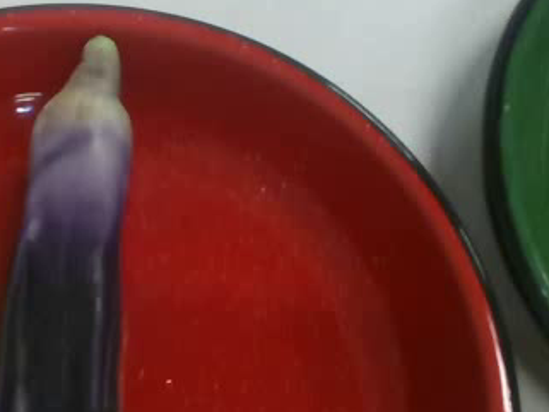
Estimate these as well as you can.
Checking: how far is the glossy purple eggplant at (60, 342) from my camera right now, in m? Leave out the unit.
0.271
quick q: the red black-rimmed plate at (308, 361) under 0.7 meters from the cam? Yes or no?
yes
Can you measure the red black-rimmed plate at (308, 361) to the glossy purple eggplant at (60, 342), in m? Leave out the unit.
0.075
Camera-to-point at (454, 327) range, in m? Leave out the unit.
0.284
